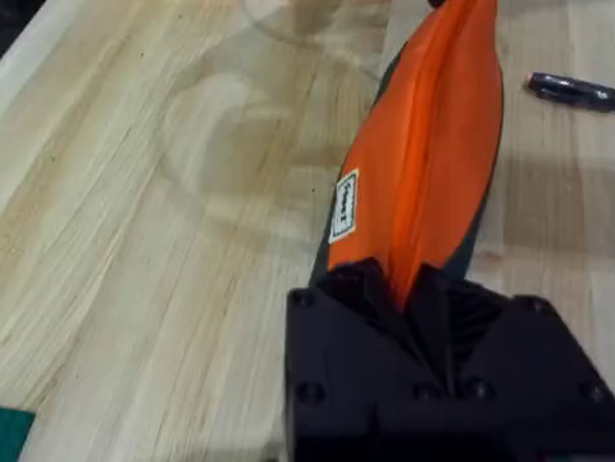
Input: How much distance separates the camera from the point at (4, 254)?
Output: 11.2 inches.
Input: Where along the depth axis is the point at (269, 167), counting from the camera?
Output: 12.4 inches.
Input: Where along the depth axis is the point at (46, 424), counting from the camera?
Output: 9.2 inches.
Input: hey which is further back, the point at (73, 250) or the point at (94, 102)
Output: The point at (94, 102).
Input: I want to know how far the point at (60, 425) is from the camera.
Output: 9.1 inches.
